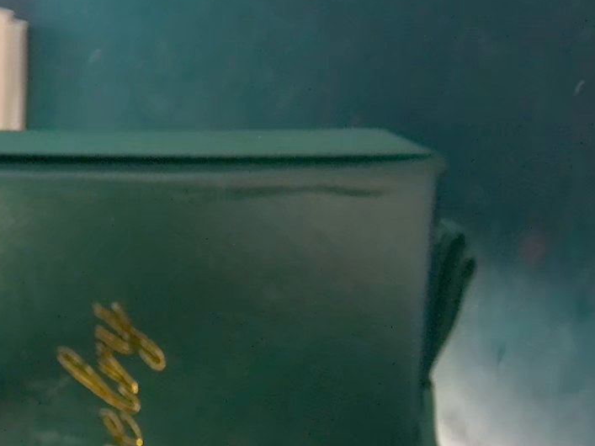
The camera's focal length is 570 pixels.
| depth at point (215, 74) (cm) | 19 |
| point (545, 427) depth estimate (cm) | 18 |
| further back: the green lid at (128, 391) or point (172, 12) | point (172, 12) |
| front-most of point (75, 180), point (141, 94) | point (75, 180) |
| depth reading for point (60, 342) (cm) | 7 |
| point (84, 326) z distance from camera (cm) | 7 |
